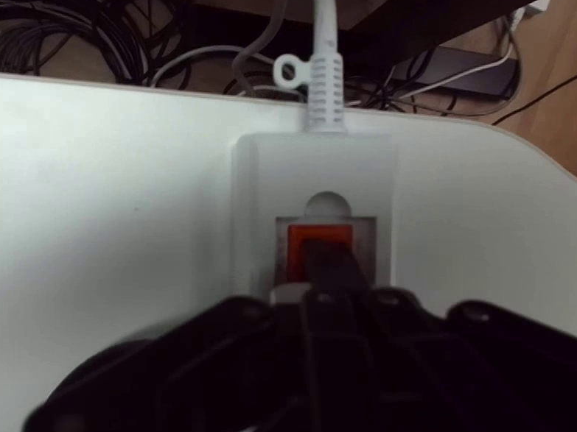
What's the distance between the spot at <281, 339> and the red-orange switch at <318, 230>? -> Around 2.4 inches.
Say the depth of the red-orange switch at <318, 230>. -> Around 7.1 inches.
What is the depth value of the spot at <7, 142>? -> Around 7.1 inches.
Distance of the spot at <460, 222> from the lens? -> Around 8.8 inches.
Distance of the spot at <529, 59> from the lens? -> Around 41.0 inches.
